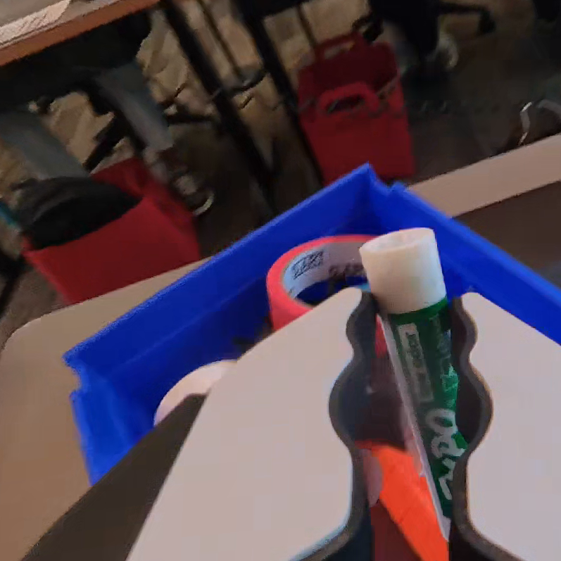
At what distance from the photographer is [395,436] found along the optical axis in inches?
10.33

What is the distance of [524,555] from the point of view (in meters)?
0.060

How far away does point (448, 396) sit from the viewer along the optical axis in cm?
14.0

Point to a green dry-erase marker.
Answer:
(428, 384)

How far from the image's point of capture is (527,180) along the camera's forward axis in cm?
44.8

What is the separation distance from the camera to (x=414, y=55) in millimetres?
2184
